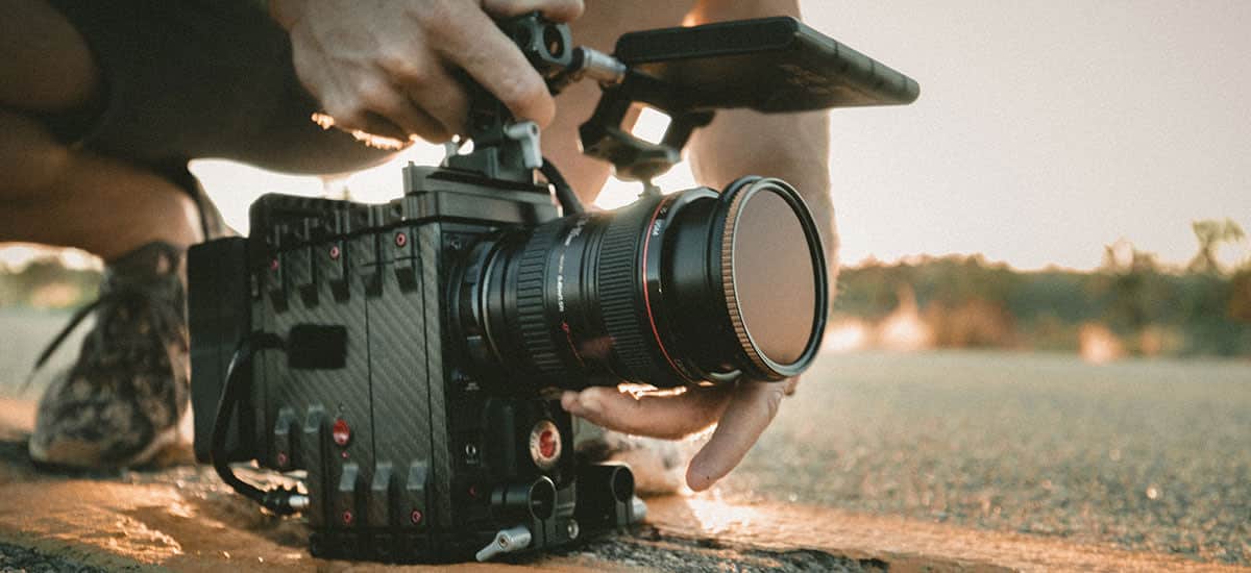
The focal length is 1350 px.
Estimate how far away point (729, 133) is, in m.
0.85
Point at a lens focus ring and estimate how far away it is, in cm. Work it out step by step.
Position in the image: (626, 292)
Edge pixels: (621, 213), (632, 380)
Size in the image = √((632 - 621)² + (380 - 213)²) = 167 px
True size ≈ 6.9 cm
Distance = focal length × true size / size in the image = 1350 × 6.9 / 167 = 55.8 cm
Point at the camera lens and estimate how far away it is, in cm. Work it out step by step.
Position in the image: (651, 293)
Edge pixels: (461, 321), (824, 268)
Size in the image = √((824 - 461)² + (321 - 268)²) = 367 px
True size ≈ 15.3 cm
Distance = focal length × true size / size in the image = 1350 × 15.3 / 367 = 56.3 cm
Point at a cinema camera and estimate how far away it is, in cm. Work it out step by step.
Position in the image: (513, 305)
Edge pixels: (223, 475), (903, 75)
Size in the image = √((903 - 223)² + (475 - 75)²) = 789 px
True size ≈ 35.3 cm
Distance = focal length × true size / size in the image = 1350 × 35.3 / 789 = 60.4 cm
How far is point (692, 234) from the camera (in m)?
0.55
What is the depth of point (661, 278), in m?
0.54
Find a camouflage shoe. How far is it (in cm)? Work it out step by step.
Position in the image: (120, 371)
Edge pixels: (82, 466), (170, 245)
Size in the image = √((170 - 82)² + (466 - 245)²) = 238 px
True size ≈ 15.8 cm
Distance = focal length × true size / size in the image = 1350 × 15.8 / 238 = 89.6 cm
